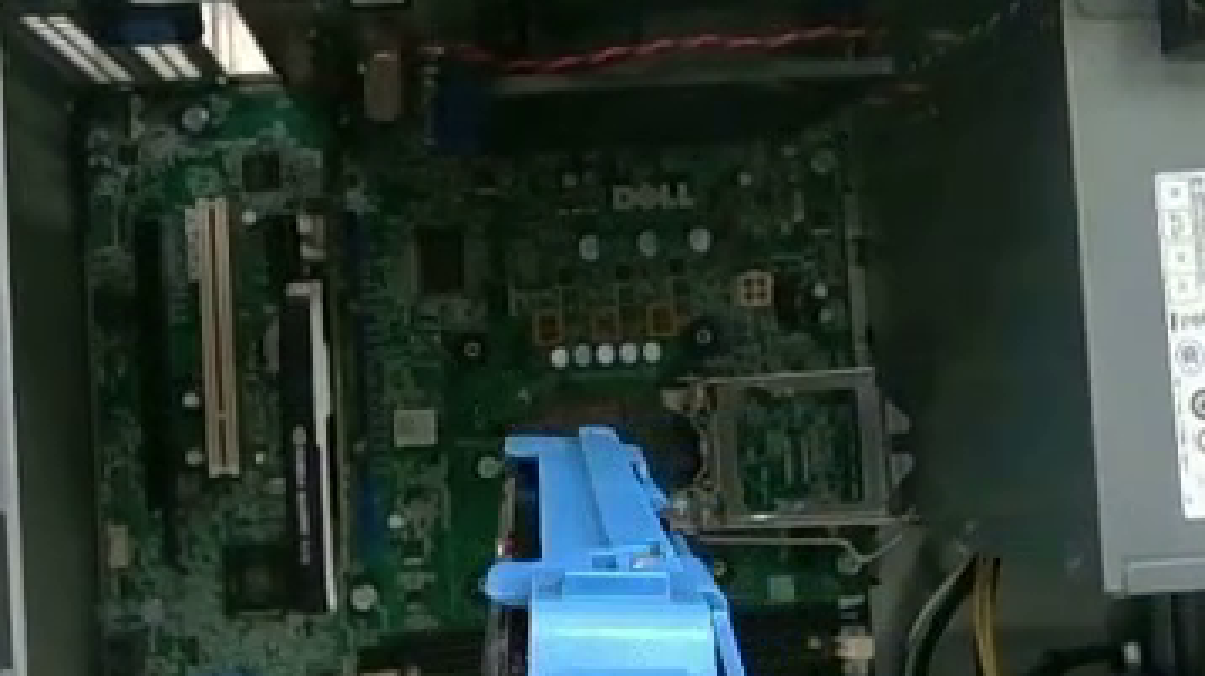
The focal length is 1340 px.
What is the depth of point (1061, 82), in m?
0.301
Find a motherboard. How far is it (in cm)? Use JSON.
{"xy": [334, 314], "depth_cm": 35.5}
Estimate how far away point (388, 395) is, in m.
0.424
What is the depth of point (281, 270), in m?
0.418
